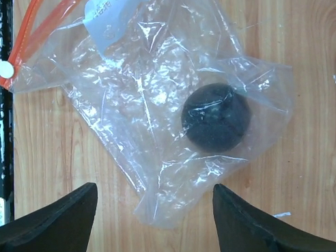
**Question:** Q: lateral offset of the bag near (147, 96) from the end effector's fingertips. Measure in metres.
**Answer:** Left: 0.013 metres

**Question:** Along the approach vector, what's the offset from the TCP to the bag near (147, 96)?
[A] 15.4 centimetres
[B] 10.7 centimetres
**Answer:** [A] 15.4 centimetres

